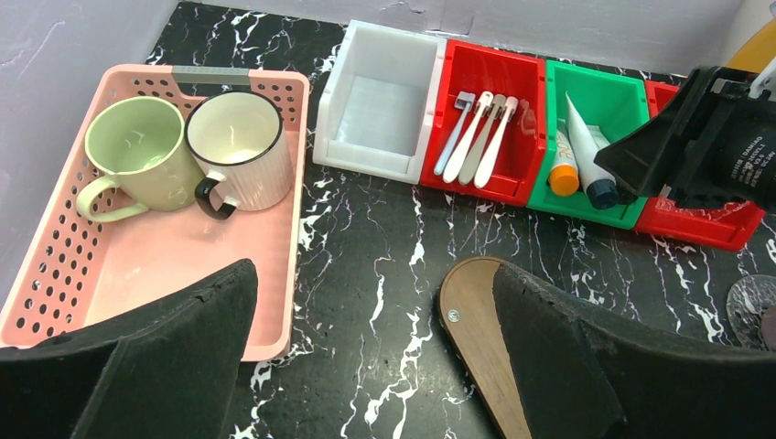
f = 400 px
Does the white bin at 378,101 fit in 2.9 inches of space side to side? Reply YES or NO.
NO

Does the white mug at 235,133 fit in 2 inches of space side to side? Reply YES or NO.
NO

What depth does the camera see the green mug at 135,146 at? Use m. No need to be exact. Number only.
0.40

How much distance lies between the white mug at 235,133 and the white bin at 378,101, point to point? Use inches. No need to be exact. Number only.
8

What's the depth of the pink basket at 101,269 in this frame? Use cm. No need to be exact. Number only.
38

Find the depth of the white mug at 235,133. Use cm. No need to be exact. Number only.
39

